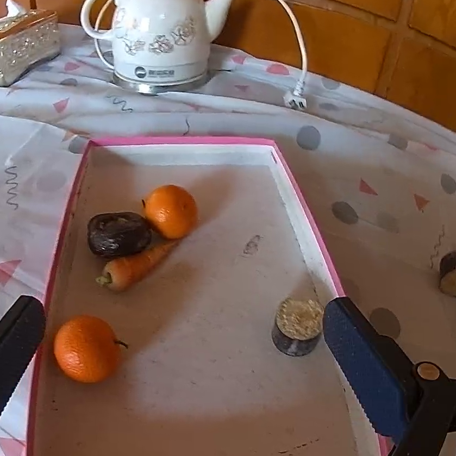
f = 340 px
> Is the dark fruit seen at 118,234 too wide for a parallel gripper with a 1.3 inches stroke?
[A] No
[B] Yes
B
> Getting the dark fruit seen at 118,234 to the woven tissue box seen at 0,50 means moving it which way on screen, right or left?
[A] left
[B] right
A
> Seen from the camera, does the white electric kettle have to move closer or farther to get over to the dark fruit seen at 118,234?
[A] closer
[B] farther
A
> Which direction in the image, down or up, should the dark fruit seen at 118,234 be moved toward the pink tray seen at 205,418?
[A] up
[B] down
B
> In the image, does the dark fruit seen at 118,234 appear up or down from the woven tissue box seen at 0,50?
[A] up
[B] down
B
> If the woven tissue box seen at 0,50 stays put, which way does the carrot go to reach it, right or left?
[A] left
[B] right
A
